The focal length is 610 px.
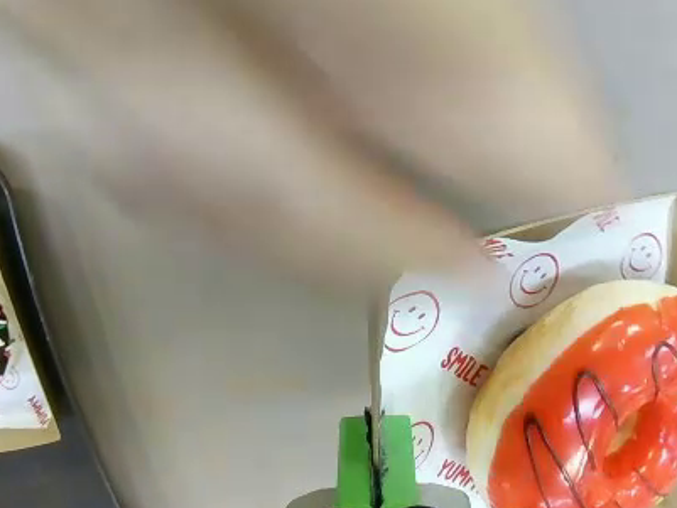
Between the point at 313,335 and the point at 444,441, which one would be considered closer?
the point at 444,441

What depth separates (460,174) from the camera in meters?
0.322

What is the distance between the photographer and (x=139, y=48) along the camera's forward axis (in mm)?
305

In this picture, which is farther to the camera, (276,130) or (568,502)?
(276,130)

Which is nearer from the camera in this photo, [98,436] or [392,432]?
[392,432]

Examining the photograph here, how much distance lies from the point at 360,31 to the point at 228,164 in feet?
0.323

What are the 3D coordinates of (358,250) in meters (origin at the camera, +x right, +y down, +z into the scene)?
(0.011, -0.002, 0.331)

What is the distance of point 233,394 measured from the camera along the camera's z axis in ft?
1.154

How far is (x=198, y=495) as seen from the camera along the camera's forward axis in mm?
370

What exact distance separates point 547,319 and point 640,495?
0.069 metres

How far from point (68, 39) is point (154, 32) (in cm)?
5.2

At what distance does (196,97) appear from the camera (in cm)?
31.1

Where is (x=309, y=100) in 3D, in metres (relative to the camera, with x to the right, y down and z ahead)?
(-0.016, -0.080, 0.312)

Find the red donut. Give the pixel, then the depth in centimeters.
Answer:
(603, 410), 15.5 centimeters

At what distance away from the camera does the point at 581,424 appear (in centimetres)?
15.6

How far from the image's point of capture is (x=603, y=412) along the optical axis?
0.156m

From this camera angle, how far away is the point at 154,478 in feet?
1.203

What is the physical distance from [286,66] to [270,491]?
25.6 centimetres
